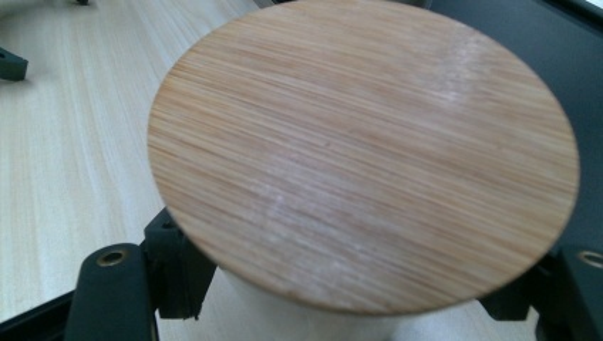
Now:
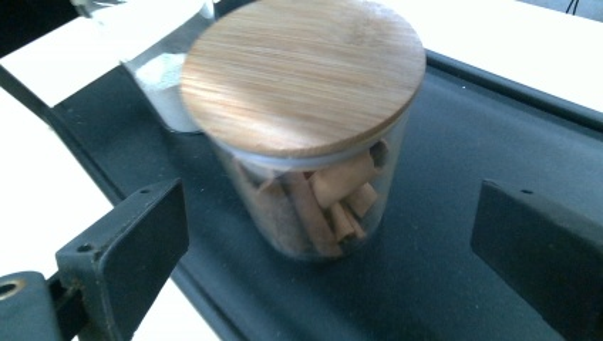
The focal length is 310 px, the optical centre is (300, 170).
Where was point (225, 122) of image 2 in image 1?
moved
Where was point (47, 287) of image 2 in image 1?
on the gripper
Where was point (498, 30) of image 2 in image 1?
out of view
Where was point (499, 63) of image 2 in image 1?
out of view
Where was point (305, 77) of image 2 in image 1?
moved
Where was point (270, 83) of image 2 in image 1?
moved
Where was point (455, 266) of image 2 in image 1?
out of view
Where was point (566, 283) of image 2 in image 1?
on the gripper
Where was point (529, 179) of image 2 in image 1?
out of view
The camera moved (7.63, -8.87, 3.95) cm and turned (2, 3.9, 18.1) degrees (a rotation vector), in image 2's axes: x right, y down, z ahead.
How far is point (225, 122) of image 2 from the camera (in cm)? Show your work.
Match in image 1: it moved, so can't triangulate
Depth by eye ≈ 7.6 cm
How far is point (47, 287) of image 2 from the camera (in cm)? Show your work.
Match in image 1: it moves with the camera, so can't triangulate
Depth by eye ≈ 5.6 cm
